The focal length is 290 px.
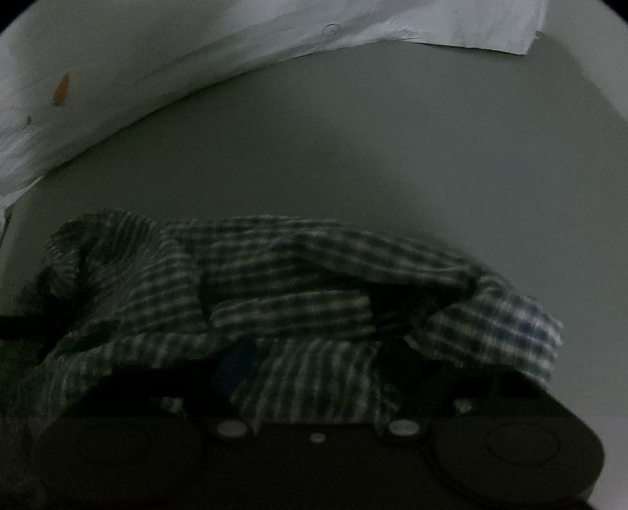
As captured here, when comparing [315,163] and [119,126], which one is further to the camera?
[119,126]

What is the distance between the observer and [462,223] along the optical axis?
227 millimetres

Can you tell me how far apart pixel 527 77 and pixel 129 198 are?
68.1cm

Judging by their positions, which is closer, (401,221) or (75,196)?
(401,221)

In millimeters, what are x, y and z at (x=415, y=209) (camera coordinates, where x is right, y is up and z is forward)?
(83, 53, 240)

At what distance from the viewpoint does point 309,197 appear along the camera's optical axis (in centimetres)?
26.2

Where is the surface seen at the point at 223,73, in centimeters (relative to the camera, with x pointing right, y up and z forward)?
(-16.5, 34.1, 39.9)

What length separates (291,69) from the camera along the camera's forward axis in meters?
0.414

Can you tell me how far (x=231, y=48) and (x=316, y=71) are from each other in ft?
0.487

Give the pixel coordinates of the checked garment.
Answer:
[275,283]

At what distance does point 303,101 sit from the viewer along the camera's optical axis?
13.87 inches

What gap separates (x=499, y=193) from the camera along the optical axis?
0.237 meters

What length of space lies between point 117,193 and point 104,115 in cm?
23.3

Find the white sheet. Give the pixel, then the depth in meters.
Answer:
(118, 79), 0.328 meters

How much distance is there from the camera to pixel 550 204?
0.224 metres

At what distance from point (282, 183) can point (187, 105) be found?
1.003 ft

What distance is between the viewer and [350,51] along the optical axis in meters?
0.428

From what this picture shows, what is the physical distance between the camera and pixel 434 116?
0.306 meters

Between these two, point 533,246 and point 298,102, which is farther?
point 298,102
